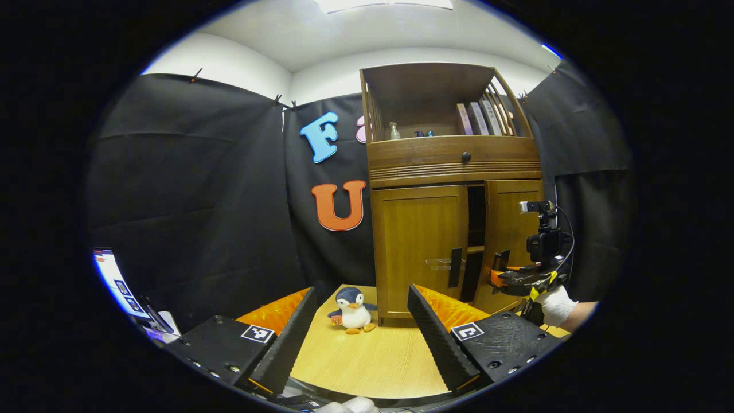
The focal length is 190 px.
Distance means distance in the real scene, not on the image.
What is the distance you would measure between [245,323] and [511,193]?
0.54 metres

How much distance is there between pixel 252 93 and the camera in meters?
0.73

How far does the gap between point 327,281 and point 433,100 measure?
1.27 metres

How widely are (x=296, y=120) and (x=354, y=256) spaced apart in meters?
1.03

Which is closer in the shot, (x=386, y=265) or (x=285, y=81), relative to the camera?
(x=386, y=265)

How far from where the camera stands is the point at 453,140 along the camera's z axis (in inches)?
16.94

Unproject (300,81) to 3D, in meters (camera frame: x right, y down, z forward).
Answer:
(-0.532, -1.203, 1.099)

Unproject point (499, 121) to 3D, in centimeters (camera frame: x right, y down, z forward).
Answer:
(56.4, -41.6, 52.7)

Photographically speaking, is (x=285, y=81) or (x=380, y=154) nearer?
(x=380, y=154)

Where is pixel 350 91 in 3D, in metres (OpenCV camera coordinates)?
(-0.094, -0.880, 0.978)

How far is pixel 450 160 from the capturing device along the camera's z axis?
1.428 feet

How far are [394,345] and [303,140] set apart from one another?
1.24 meters

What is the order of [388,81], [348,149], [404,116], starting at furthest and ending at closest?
[348,149] → [404,116] → [388,81]

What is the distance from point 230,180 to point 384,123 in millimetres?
789

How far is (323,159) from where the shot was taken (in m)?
0.99

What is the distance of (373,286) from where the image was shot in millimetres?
958

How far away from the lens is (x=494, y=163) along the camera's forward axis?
1.299ft

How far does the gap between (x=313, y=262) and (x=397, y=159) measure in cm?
84.7

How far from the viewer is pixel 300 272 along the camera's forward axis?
96.4 centimetres

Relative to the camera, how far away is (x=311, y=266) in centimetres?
102.8

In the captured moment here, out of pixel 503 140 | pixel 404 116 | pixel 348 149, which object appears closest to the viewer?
pixel 503 140

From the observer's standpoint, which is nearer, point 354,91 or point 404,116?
point 404,116

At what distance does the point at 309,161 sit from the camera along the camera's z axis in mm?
1008
